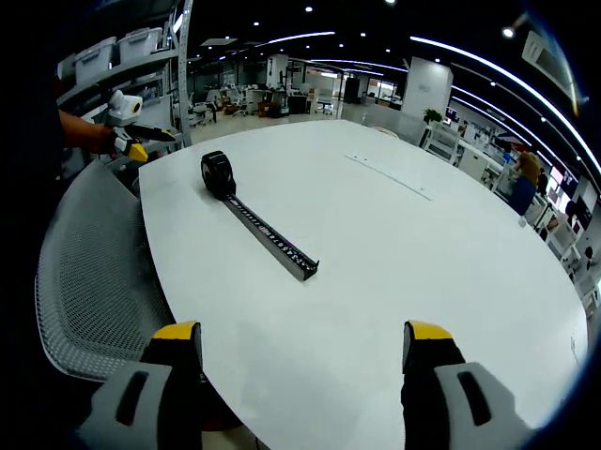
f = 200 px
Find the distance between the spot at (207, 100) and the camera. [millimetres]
3863 mm

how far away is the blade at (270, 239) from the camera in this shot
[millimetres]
283 mm

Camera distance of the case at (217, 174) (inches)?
13.1 in

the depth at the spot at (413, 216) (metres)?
0.387 m

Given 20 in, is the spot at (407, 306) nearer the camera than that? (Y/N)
Y

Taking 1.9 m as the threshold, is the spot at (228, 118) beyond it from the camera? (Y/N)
Y

